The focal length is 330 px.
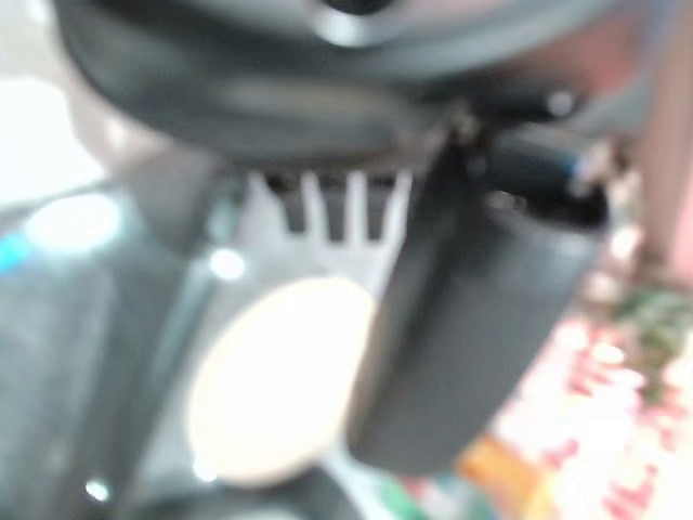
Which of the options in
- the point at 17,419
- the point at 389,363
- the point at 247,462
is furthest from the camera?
the point at 247,462

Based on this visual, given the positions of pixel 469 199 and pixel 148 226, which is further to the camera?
pixel 148 226

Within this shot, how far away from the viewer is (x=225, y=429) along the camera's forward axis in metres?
0.234

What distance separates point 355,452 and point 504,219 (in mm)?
72

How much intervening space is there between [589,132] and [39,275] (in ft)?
0.720

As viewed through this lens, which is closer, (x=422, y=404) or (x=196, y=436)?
(x=422, y=404)

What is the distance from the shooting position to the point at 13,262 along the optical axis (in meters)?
0.152

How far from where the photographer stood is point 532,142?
4.5 cm

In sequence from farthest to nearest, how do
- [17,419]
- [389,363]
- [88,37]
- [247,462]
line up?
[247,462] > [17,419] > [389,363] > [88,37]

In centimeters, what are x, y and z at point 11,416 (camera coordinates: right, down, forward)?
(-17.7, 7.2, 16.0)

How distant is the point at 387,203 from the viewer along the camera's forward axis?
5.29 inches

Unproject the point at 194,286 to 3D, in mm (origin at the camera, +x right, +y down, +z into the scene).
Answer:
(-101, 8, 197)

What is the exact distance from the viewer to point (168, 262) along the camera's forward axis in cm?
19.0

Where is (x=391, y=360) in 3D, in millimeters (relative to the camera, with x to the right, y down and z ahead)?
(6, 17, 65)

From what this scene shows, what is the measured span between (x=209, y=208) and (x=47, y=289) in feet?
0.288

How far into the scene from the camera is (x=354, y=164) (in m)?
0.069

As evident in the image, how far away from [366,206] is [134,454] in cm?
20.5

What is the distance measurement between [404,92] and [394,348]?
4.4cm

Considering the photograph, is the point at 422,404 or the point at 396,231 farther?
the point at 396,231

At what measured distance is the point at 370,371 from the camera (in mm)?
71

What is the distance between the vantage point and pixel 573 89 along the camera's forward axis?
43mm

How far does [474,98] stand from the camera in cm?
4.5
